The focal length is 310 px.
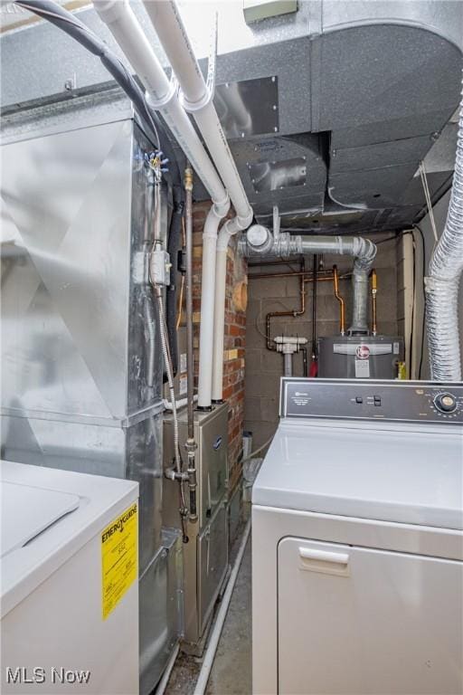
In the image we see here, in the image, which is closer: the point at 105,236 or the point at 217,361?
the point at 105,236

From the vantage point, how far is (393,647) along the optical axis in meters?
0.73

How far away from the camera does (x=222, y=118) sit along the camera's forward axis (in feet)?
4.12

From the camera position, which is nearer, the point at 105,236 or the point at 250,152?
the point at 105,236

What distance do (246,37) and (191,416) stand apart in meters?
1.29

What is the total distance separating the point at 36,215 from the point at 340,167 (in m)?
1.41

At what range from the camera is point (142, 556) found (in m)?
1.13

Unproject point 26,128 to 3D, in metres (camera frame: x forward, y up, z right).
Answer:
(1.21, 0.86, -0.81)

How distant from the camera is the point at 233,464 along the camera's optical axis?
83.3 inches

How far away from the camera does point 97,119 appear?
111 centimetres

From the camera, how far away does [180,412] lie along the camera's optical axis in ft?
4.88

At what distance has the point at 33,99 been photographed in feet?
3.72

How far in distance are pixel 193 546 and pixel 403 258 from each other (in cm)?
235

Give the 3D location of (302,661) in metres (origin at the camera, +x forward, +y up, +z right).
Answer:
(0.79, -0.81, 0.18)

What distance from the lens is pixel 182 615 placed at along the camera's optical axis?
55.3 inches

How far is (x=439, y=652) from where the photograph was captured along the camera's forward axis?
2.32 feet

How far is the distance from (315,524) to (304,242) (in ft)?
6.23

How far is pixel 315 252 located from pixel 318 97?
119 centimetres

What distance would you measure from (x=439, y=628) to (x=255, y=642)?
1.49ft

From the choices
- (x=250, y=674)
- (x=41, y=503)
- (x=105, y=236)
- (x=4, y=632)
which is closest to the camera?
(x=4, y=632)

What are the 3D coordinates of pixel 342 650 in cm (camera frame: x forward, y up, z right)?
(76, -75, 27)

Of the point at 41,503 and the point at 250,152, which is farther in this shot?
the point at 250,152

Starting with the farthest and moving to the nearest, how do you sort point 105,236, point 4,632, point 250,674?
1. point 250,674
2. point 105,236
3. point 4,632
